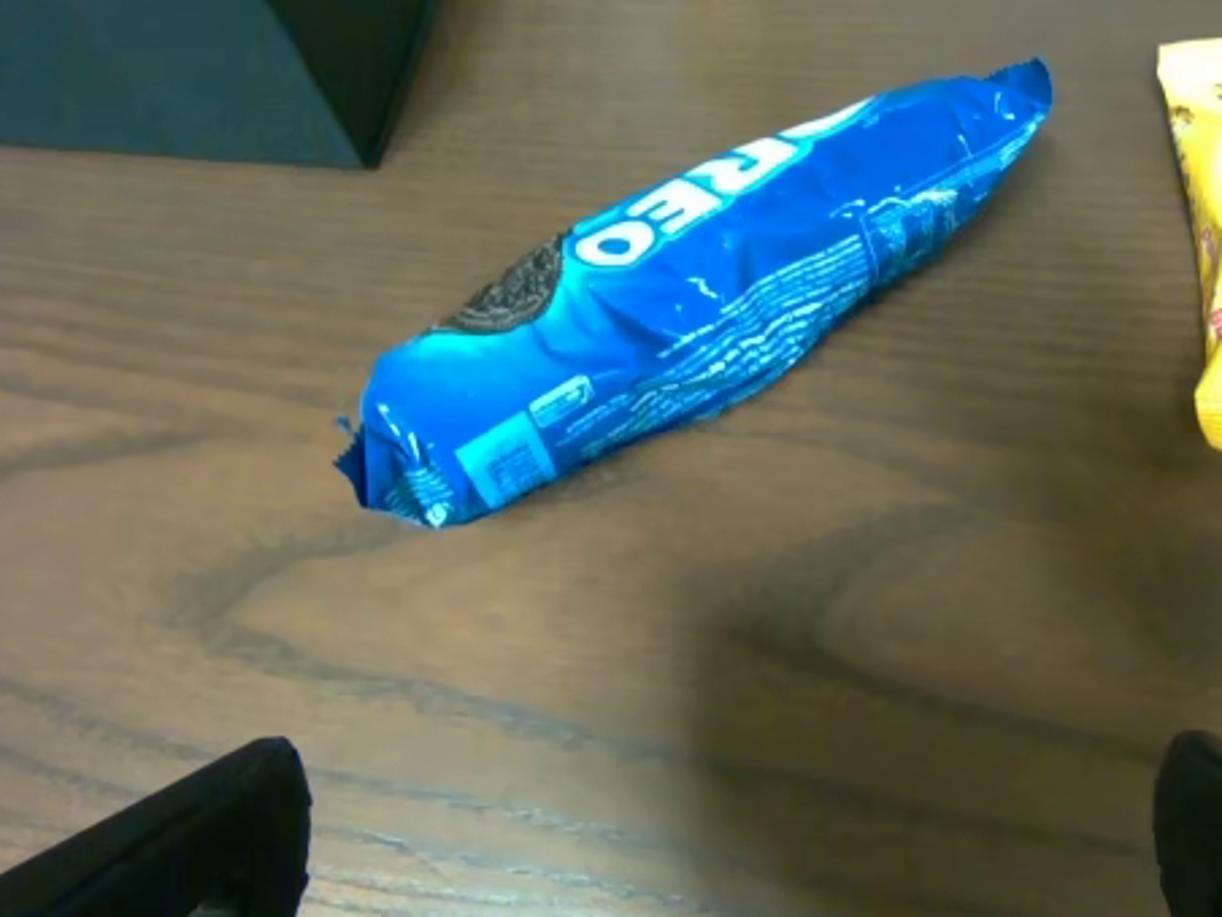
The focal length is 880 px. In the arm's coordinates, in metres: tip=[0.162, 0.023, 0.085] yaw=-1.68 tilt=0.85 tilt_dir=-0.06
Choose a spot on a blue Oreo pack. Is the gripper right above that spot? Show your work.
Blue Oreo pack: pixel (639, 325)
Going straight down, the gripper lands at: (745, 838)
Gap right in the image ~ -0.020 m
Gap up in the image ~ 0.103 m
Image right, in the arm's axes = (cos(yaw), sin(yaw)) = (cos(-1.68), sin(-1.68)) = (-0.109, -0.994)
Image up, in the arm's axes = (-sin(yaw), cos(yaw)) = (0.994, -0.109)
Move = gap right * image right + gap up * image up = -0.020 * (-0.109, -0.994) + 0.103 * (0.994, -0.109) = (0.105, 0.009) m
Goal = tip + move = (0.162, 0.023) + (0.105, 0.009) = (0.267, 0.032) m
Distance to move = sqrt(0.105**2 + 0.009**2) = 0.105 m
Lined up (within 0.02 m)? 0.105 >= 0.02, so no
